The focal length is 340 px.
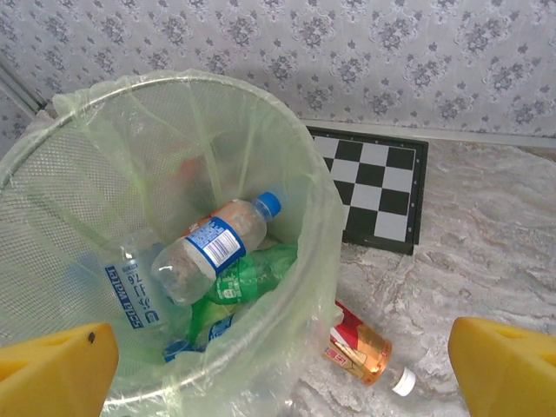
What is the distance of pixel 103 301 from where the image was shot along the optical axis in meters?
0.358

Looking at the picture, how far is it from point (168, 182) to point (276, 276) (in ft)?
0.556

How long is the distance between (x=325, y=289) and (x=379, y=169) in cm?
35.6

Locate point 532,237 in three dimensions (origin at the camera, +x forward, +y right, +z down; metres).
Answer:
(0.477, 0.359, 0.041)

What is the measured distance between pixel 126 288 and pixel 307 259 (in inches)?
9.45

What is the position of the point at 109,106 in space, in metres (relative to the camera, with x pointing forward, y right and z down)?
(0.304, -0.154, -0.092)

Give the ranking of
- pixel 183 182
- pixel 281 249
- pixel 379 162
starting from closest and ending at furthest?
pixel 281 249 → pixel 183 182 → pixel 379 162

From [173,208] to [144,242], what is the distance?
0.273 ft

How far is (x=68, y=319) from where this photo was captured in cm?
29.3

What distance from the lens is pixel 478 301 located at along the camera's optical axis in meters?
0.444

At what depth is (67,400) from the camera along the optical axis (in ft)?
0.242

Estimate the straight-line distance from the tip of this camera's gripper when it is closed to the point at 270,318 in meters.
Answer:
0.097

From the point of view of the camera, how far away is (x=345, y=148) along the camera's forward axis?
54.5cm

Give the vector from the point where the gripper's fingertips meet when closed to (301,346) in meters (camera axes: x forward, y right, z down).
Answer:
(0.102, 0.012, 0.044)

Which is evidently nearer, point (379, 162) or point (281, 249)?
point (281, 249)

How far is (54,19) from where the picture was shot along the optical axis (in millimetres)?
585

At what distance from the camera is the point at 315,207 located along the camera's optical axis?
0.701 feet

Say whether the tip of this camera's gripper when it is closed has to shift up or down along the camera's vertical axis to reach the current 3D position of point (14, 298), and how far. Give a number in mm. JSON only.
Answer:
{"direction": "down", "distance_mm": 31}

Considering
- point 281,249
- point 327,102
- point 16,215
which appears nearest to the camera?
point 16,215

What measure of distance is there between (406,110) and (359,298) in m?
0.343

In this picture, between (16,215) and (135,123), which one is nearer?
(16,215)

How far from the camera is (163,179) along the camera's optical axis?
1.298 ft

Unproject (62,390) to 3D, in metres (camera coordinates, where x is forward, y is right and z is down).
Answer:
(0.072, -0.047, 0.039)

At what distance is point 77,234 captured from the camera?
13.25 inches

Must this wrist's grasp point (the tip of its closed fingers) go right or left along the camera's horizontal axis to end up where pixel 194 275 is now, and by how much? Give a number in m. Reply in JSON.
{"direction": "left", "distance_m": 0.084}

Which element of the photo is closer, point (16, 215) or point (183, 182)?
point (16, 215)

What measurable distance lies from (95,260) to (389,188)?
393mm
